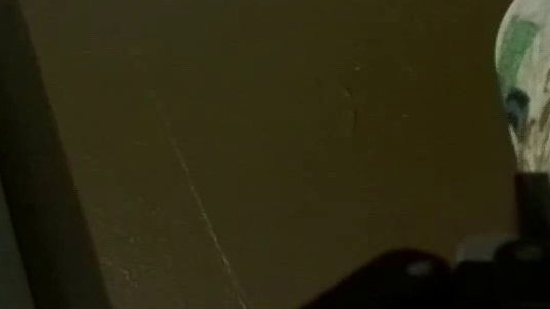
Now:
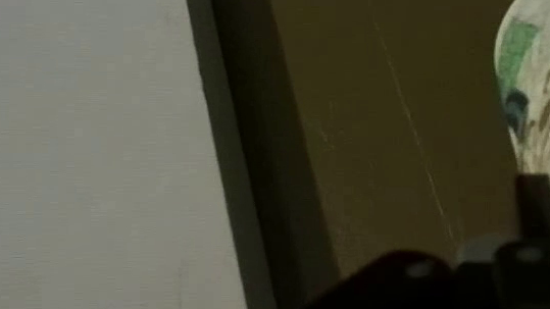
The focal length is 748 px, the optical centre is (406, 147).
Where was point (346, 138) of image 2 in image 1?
[149, 273]
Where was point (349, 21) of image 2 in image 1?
[145, 147]
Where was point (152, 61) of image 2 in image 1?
out of view
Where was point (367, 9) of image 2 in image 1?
[164, 133]
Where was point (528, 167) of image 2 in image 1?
on the gripper
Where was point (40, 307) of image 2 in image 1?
out of view
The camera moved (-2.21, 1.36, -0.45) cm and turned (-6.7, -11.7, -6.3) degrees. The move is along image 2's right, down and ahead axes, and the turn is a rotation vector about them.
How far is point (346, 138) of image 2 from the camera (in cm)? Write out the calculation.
In image 1: (149, 273)
Lens distortion: small
Corrected for the turn = (149, 273) rotated by (6.7, 11.7, 6.3) degrees = (306, 161)
Disparity in x = 306 - 346 = -40 px
Pixels from centre = 306 - 406 = -100 px
Depth = (focal length * move right - pixels from centre * move ahead) / disparity = (748 * (-2.21) - (-100) * (-0.45)) / (-40) = (-1653.08 - 45) / (-40) = -1698.08 / (-40) = 42.5 cm
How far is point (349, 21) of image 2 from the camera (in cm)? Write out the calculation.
In image 1: (145, 147)
Lens distortion: small
Corrected for the turn = (145, 147) rotated by (6.7, 11.7, 6.3) degrees = (312, 42)
Disparity in x = 312 - 349 = -37 px
Pixels from centre = 312 - 406 = -94 px
Depth = (focal length * move right - pixels from centre * move ahead) / disparity = (748 * (-2.21) - (-94) * (-0.45)) / (-37) = (-1653.08 - 42.3) / (-37) = -1695.38 / (-37) = 45.8 cm
